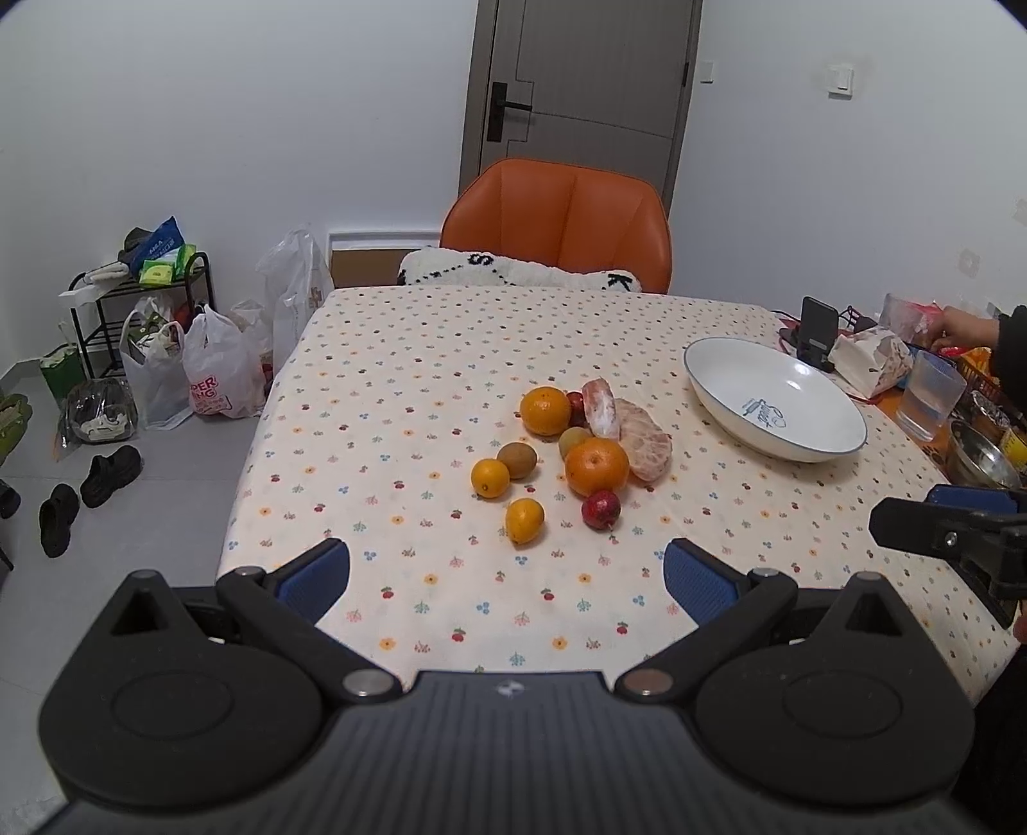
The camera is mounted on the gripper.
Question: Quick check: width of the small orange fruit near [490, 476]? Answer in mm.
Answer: 26 millimetres

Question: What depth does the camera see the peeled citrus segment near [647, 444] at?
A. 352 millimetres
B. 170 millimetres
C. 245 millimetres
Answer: A.

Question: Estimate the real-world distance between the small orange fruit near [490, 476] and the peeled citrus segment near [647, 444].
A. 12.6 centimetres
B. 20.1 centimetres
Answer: A.

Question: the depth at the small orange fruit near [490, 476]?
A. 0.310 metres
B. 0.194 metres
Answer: A.

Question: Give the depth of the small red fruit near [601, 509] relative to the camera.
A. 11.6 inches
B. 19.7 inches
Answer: A.

